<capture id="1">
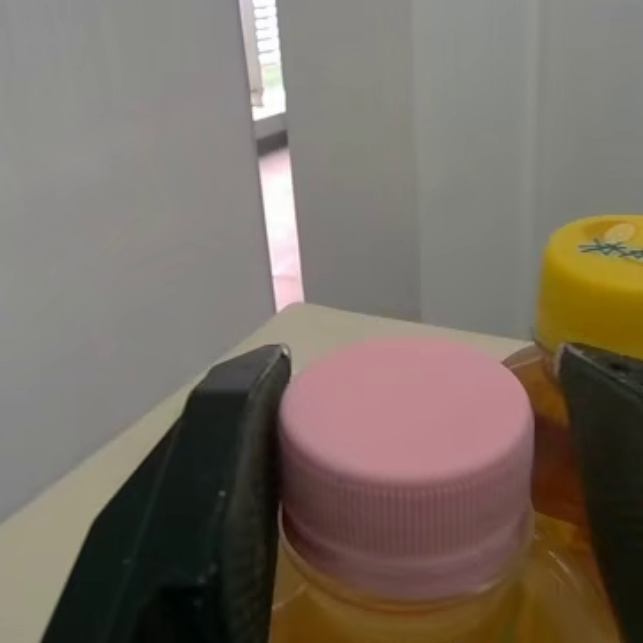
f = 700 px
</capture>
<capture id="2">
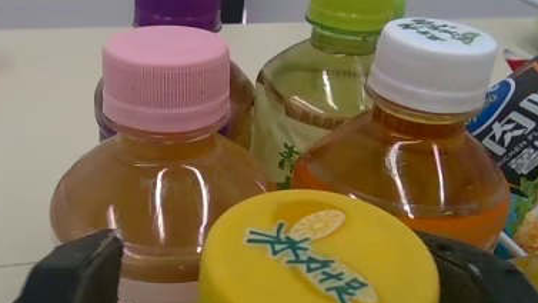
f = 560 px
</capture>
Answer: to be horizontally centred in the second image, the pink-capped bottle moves right.
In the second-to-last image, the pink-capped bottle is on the right.
